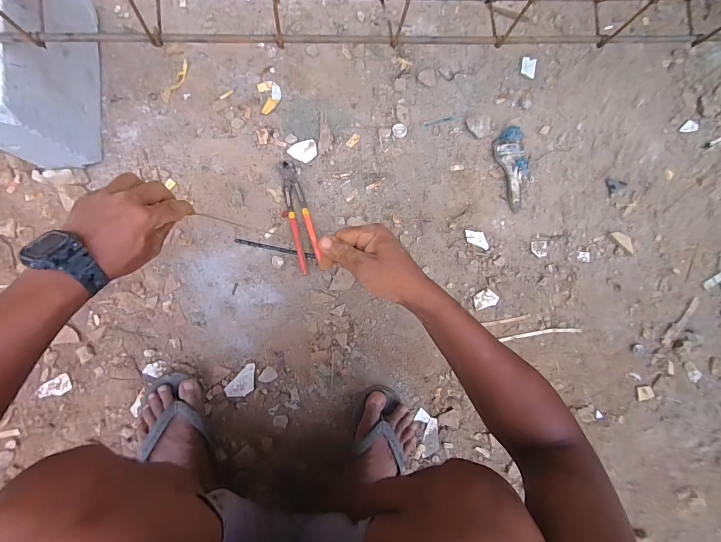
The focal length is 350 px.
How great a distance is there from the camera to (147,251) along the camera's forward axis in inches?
15.24

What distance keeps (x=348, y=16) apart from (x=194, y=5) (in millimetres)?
303

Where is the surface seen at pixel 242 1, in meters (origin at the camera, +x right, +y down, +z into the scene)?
(-0.238, -0.542, 0.700)

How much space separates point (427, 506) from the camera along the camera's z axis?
0.954ft

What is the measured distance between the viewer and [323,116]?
2.231 feet

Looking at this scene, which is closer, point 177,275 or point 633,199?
point 177,275

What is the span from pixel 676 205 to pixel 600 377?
1.297 feet

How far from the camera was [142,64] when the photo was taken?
65.8 cm

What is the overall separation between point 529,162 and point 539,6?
34.5 centimetres

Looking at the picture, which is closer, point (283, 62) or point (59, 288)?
point (59, 288)

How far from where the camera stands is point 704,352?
28.45 inches

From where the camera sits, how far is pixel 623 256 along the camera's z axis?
719 millimetres

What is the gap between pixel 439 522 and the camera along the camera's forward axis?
27.1cm

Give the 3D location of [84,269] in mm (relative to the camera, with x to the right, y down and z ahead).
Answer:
(-270, -1, 340)

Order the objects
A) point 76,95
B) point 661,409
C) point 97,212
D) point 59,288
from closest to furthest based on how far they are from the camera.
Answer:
point 59,288, point 97,212, point 76,95, point 661,409

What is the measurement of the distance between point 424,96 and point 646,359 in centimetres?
70.5

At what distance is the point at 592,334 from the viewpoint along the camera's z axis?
2.298 ft

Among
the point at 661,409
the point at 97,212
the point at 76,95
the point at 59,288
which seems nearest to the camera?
the point at 59,288

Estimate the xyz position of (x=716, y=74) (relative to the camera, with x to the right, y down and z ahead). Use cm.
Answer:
(79.7, -43.9, 77.7)

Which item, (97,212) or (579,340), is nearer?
(97,212)

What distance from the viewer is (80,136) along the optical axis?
58.5 cm

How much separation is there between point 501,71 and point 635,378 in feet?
2.260

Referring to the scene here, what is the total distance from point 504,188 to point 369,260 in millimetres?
469
